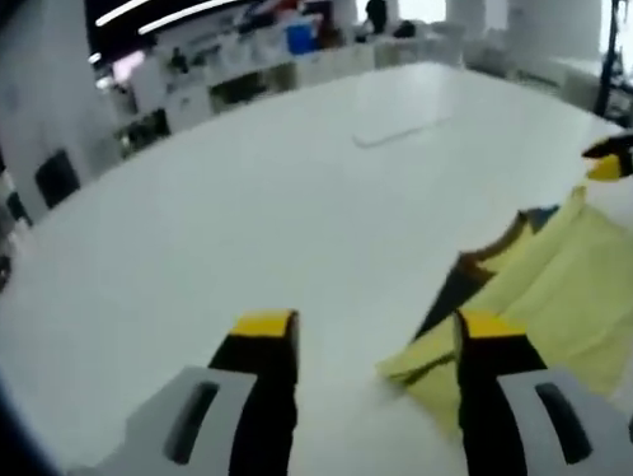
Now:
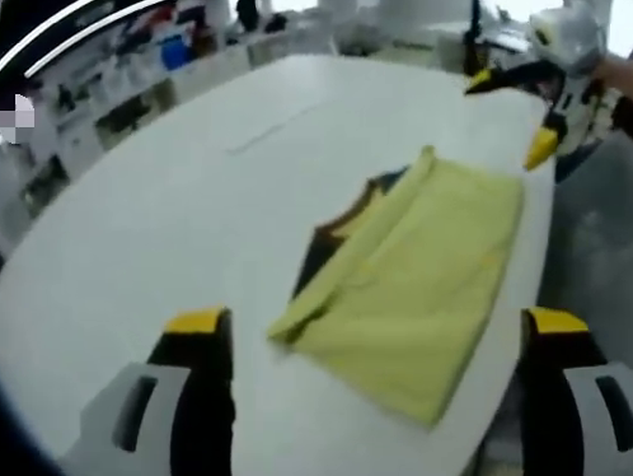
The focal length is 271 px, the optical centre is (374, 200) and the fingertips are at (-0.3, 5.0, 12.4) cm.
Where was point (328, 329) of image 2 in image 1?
[451, 379]
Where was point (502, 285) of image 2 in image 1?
[628, 359]
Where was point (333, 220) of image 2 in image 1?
[480, 250]
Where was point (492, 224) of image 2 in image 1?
[630, 287]
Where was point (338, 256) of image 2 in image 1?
[482, 294]
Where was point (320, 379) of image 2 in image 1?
[427, 434]
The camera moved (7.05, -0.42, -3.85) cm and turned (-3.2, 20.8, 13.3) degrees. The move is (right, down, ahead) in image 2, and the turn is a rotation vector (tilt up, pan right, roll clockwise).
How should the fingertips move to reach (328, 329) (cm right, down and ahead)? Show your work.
Same point in image 1: (451, 379)
Lens distortion: too large to triangulate
Depth ~ 23.9 cm
Right of the camera ~ -4.4 cm
Down from the camera ~ 12.5 cm
From the fingertips = (right, down, depth) - fingertips = (-4.4, 12.5, 23.9) - (-0.3, 5.0, 12.4) = (-4.1, 7.5, 11.5) cm
Between the fingers? no
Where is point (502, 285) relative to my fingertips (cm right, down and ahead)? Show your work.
Same point in image 1: (628, 359)
Lens distortion: too large to triangulate
Depth ~ 27.2 cm
Right of the camera ~ 14.6 cm
Down from the camera ~ 9.7 cm
From the fingertips = (right, down, depth) - fingertips = (14.6, 9.7, 27.2) - (-0.3, 5.0, 12.4) = (14.9, 4.7, 14.8) cm
Between the fingers? no
